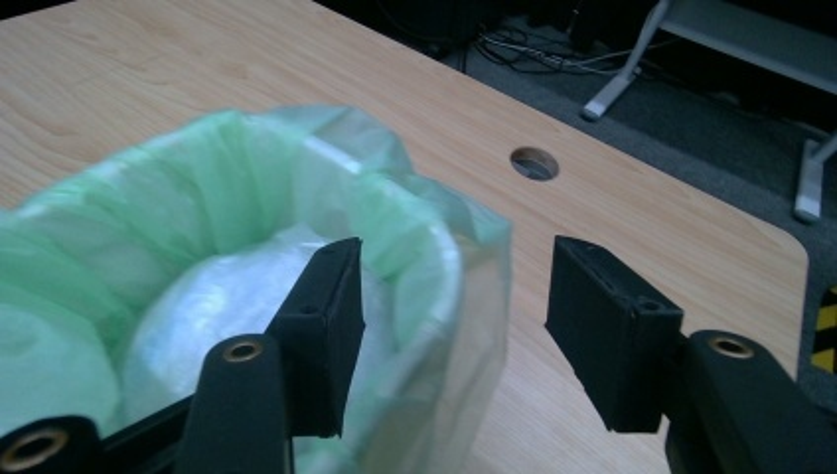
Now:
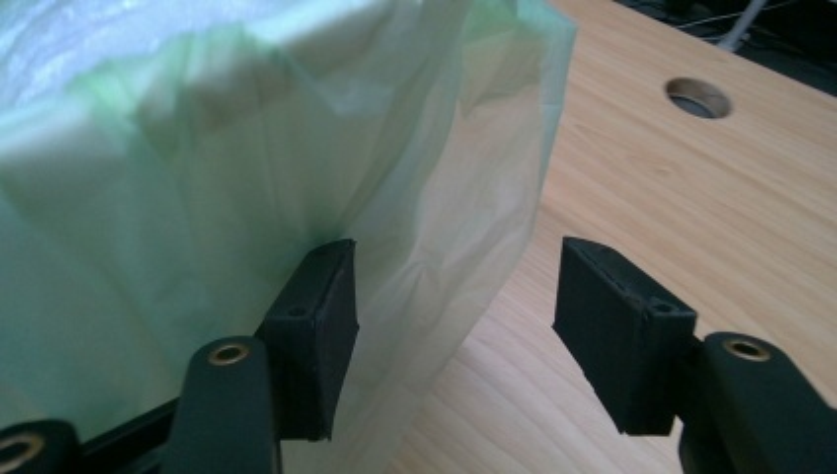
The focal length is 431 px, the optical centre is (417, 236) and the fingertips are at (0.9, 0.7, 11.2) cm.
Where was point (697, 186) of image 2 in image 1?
[525, 237]
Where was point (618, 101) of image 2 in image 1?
[473, 170]
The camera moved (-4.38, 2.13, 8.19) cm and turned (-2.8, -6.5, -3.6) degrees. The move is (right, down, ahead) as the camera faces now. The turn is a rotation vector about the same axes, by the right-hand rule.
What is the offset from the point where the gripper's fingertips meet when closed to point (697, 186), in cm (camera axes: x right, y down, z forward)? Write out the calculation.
In image 1: (525, 237)
Lens distortion: small
With the camera's turn undone = (525, 237) rotated by (2.8, 6.5, 3.6) degrees = (579, 224)
Shift in x = 579 - 697 = -118 px
Pixels from centre = 579 - 417 = 162 px
Depth = (focal length · move right - pixels from centre · move ahead) / shift = (431 · (-4.38) - 162 · 8.19) / (-118) = (-1887.78 - 1326.78) / (-118) = -3214.56 / (-118) = 27.2 cm
Right of the camera ≈ 17.8 cm
Down from the camera ≈ -3.2 cm
Offset = (right, down, depth) - fingertips = (17.8, -3.2, 27.2) - (0.9, 0.7, 11.2) = (16.9, -3.9, 16.0) cm
Between the fingers? no
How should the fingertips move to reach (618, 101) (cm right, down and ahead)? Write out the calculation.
In image 1: (473, 170)
Lens distortion: small
With the camera's turn undone = (473, 170) rotated by (2.8, 6.5, 3.6) degrees = (529, 152)
Shift in x = 529 - 618 = -89 px
Pixels from centre = 529 - 417 = 112 px
Depth = (focal length · move right - pixels from centre · move ahead) / shift = (431 · (-4.38) - 112 · 8.19) / (-89) = (-1887.78 - 917.28) / (-89) = -2805.06 / (-89) = 31.5 cm
Right of the camera ≈ 14.9 cm
Down from the camera ≈ -10.0 cm
Offset = (right, down, depth) - fingertips = (14.9, -10.0, 31.5) - (0.9, 0.7, 11.2) = (14.0, -10.7, 20.3) cm
Between the fingers? no
